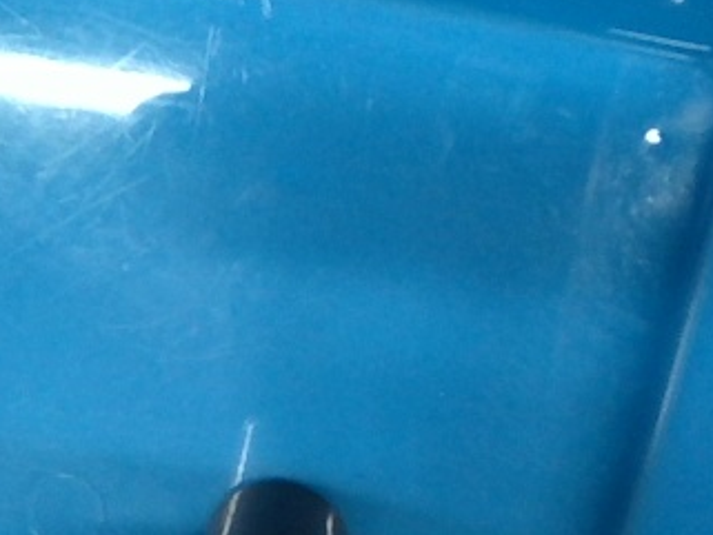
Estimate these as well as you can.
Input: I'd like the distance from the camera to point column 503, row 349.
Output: Approximately 167 mm.
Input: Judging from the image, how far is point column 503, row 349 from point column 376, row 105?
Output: Approximately 52 mm.
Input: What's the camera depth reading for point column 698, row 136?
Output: Approximately 162 mm.
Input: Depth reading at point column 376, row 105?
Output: Approximately 159 mm.
